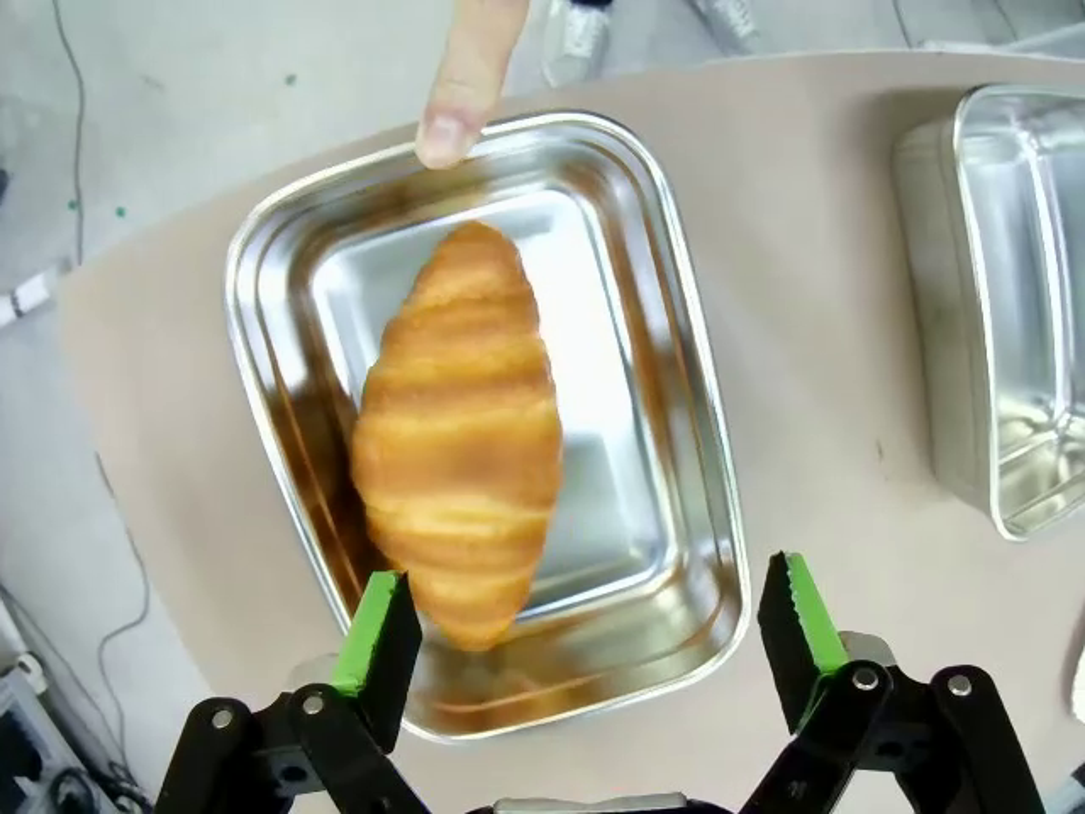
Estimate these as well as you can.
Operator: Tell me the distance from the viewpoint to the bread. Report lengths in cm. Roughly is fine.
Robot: Around 18 centimeters
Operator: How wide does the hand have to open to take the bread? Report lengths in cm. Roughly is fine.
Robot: Around 6 centimeters
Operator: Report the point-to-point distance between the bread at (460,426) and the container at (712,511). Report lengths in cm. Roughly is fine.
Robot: Around 8 centimeters
